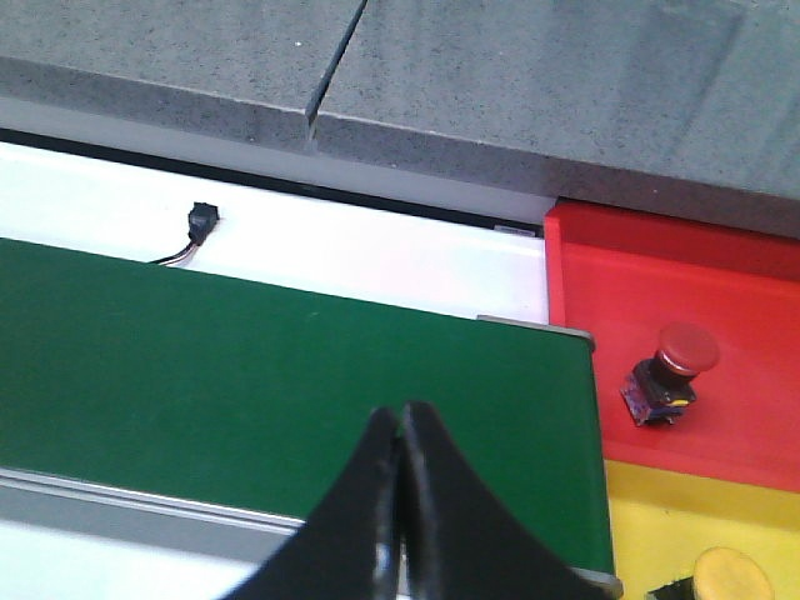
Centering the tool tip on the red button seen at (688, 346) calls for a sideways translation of 0.182 metres right.
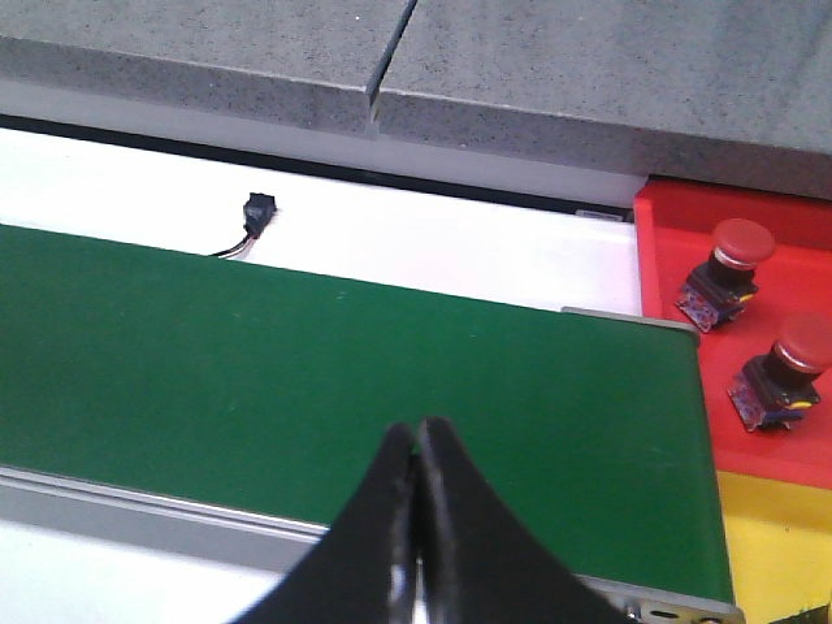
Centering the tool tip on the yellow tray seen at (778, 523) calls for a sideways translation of 0.198 metres right.
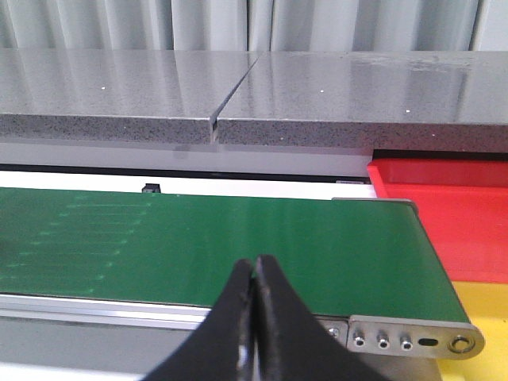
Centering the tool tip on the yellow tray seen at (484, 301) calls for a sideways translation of 0.190 metres right.
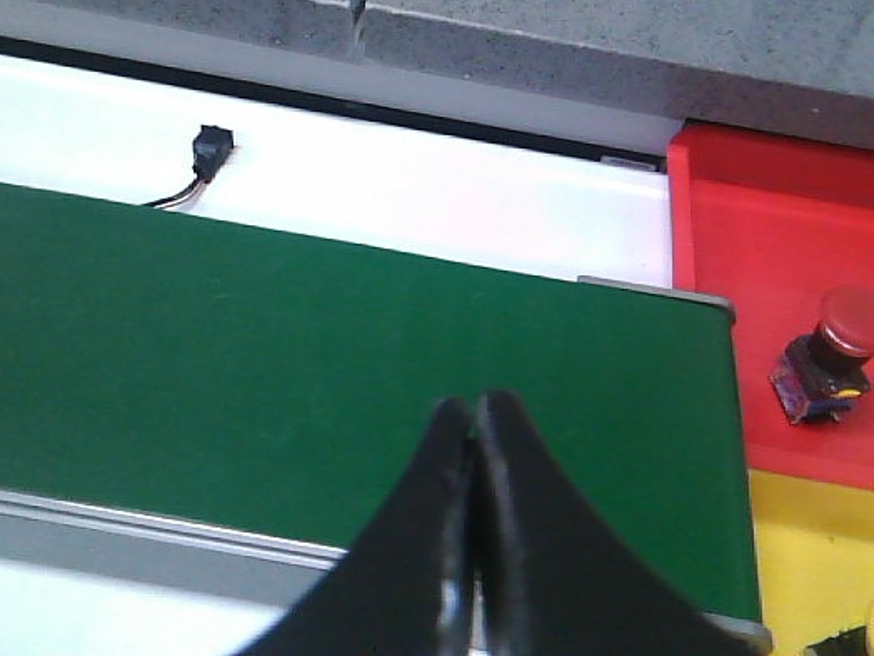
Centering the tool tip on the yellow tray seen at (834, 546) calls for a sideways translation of 0.170 metres right.
